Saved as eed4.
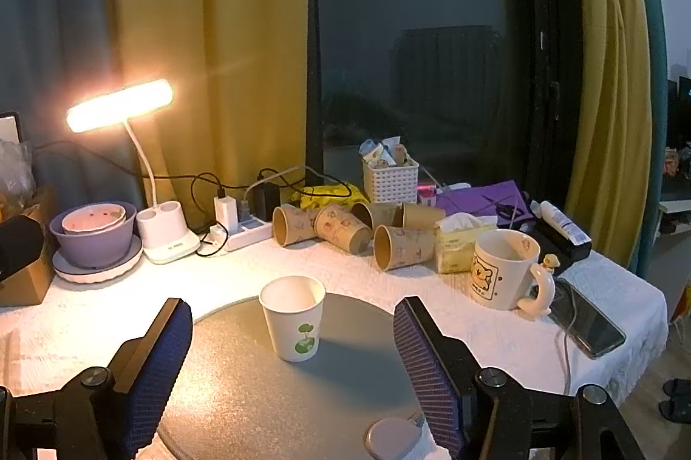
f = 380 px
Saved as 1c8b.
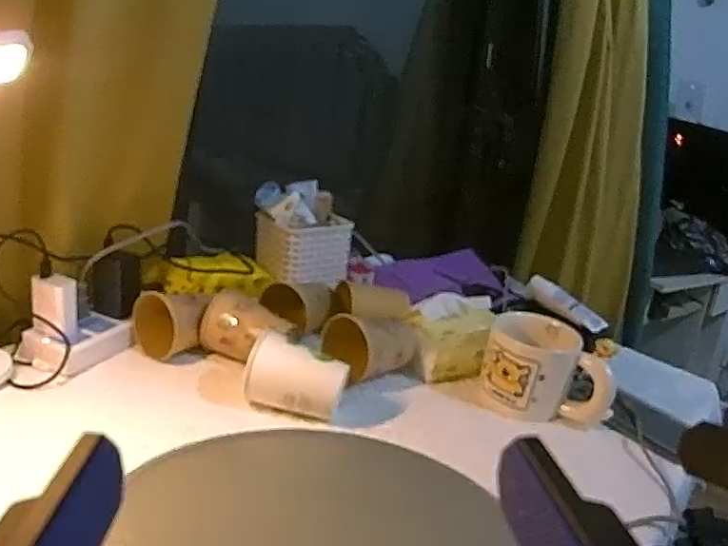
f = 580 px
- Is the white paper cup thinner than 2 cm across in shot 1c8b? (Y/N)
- N.
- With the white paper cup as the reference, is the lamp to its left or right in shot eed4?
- Left.
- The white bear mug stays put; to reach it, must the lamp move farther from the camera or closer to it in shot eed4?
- Closer.
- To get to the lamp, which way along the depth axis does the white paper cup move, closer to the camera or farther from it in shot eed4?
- Farther.
